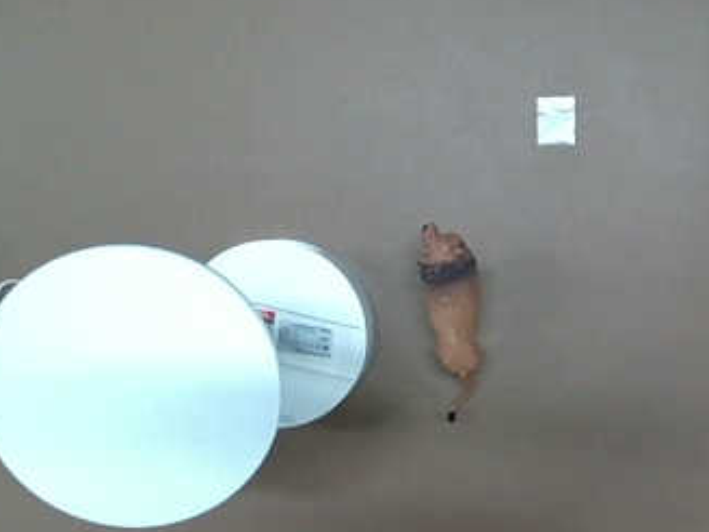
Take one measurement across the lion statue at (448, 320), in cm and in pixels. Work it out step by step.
True size ≈ 3.1 cm
Edge pixels: (428, 324), (479, 315)
Apparent size = √((479 − 428)² + (324 − 315)²) = 52 px
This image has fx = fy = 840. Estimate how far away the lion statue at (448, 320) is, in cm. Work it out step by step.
Distance from the camera = focal length × true size ÷ apparent size = 840 × 3.1 ÷ 52 = 50.1 cm
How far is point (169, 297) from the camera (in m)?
0.33
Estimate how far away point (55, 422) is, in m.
0.34
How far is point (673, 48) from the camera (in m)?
0.52
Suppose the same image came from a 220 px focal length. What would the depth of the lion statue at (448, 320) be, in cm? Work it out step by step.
Distance from the camera = focal length × true size ÷ apparent size = 220 × 3.1 ÷ 52 = 13.1 cm
